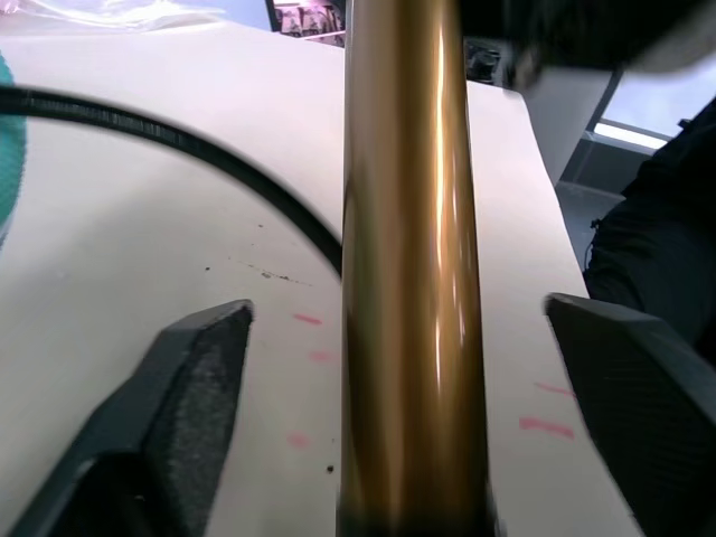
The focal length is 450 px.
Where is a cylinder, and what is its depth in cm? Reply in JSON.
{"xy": [412, 279], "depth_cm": 8.2}
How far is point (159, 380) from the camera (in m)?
0.063
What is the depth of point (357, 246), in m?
0.090
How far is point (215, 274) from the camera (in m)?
0.190
